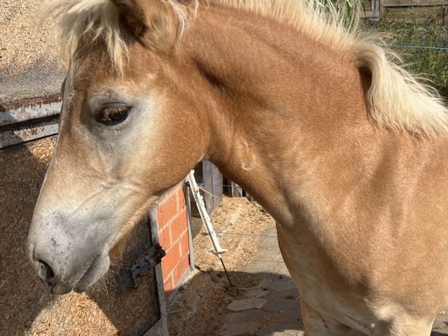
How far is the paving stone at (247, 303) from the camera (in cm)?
387.1
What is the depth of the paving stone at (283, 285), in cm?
414.8
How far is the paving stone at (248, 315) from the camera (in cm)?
369.7
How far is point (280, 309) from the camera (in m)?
3.80
